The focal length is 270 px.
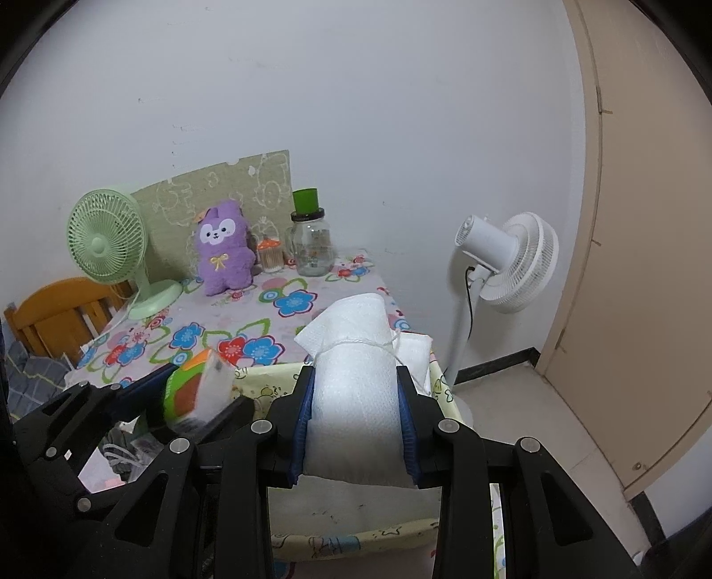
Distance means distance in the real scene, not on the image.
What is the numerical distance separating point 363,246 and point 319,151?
284 millimetres

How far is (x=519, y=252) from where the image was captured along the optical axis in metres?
0.590

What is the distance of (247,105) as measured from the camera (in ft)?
1.601

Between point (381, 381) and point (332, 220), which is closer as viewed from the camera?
point (381, 381)

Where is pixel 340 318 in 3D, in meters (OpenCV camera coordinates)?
(-0.006, 0.006, 0.122)

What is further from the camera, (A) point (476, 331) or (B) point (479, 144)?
(A) point (476, 331)

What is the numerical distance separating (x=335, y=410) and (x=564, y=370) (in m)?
1.348

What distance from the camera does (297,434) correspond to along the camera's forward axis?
0.251 ft

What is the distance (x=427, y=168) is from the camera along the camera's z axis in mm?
651

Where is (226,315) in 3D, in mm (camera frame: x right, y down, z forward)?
(-248, 20, 494)

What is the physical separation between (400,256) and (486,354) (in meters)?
0.666

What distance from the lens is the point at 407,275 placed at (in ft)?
2.662

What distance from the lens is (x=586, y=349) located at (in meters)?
0.829

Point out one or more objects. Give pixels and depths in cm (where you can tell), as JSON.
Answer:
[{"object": "white floor fan", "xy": [507, 263], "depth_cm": 61.5}, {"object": "white rolled cloth", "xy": [356, 356], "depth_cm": 10.5}, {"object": "door", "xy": [645, 223]}]

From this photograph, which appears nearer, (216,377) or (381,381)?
(381,381)

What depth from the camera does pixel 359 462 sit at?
83 mm

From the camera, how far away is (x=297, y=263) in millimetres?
591

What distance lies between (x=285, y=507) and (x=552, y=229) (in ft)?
2.507
